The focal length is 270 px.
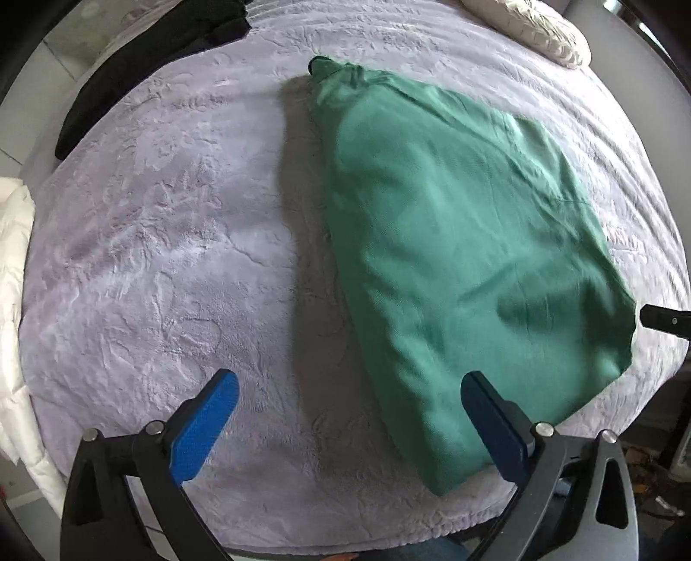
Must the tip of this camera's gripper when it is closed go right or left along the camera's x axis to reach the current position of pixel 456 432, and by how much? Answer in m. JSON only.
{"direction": "right", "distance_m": 0.056}

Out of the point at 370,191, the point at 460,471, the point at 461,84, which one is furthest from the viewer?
the point at 461,84

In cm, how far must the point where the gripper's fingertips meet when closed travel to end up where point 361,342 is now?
1.8

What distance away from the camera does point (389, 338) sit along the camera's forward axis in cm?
12.8

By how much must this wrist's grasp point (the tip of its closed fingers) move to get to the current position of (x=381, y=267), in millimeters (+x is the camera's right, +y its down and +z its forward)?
(19, -49, 9)

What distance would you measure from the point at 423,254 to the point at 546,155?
0.187 meters

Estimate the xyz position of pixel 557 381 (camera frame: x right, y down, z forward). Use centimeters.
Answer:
(14.7, 6.0, 13.5)

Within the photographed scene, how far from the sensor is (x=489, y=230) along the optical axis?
15.1cm

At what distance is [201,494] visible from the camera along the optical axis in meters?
0.153

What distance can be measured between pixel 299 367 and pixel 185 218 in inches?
6.13

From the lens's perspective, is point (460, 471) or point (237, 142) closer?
point (460, 471)

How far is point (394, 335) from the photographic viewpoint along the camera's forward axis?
0.419 feet

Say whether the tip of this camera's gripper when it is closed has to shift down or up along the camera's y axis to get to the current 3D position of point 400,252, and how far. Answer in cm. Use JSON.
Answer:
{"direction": "up", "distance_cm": 5.7}

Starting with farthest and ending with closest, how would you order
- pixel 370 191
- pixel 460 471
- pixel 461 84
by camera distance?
pixel 461 84, pixel 370 191, pixel 460 471

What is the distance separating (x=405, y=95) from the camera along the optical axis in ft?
0.547

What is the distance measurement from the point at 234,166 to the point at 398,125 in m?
0.140

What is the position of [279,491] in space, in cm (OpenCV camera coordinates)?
(-5.0, 15.0, 15.9)

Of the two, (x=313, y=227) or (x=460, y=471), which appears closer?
(x=460, y=471)

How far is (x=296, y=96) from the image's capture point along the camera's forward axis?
217 millimetres

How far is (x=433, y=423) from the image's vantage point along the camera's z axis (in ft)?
0.373

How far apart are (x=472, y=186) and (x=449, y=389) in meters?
0.129

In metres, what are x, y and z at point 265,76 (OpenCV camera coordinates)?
(-0.092, -0.250, 0.220)

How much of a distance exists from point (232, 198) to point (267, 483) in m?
0.228

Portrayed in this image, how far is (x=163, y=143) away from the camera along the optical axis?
203mm

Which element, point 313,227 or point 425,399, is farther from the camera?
point 313,227

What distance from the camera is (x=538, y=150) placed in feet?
0.581

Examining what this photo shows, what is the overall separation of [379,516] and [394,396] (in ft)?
0.432
